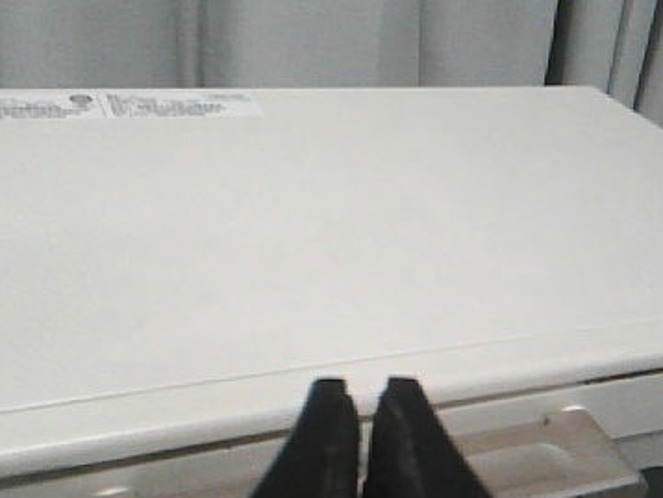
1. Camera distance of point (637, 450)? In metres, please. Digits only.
0.268
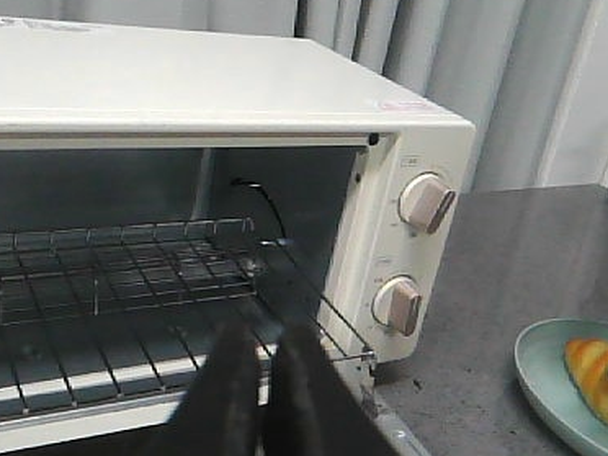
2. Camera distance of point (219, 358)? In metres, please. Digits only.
0.100
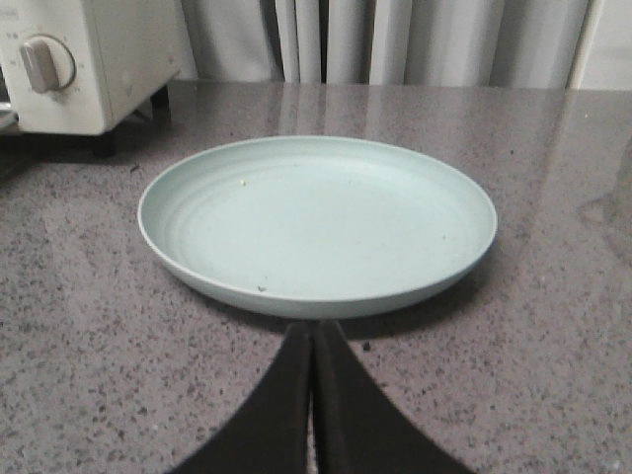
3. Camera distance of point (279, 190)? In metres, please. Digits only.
0.336
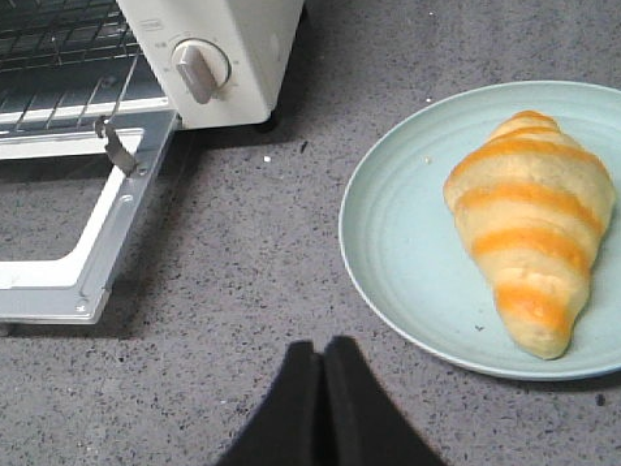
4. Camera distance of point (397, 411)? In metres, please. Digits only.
0.088
